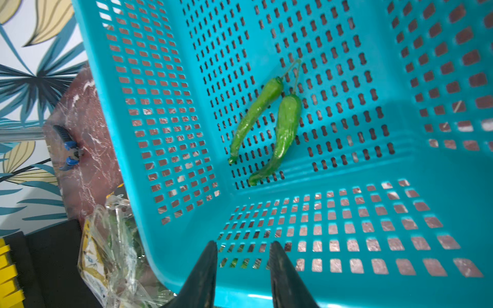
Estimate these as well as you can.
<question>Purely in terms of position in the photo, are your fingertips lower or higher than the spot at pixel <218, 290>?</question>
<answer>Higher</answer>
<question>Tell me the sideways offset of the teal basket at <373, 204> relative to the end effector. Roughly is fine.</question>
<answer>10 cm to the right</answer>
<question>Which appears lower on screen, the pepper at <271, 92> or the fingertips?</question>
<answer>The fingertips</answer>
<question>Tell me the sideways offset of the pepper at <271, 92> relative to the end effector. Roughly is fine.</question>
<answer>3 cm to the right</answer>
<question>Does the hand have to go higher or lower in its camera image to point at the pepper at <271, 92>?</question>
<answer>Up</answer>
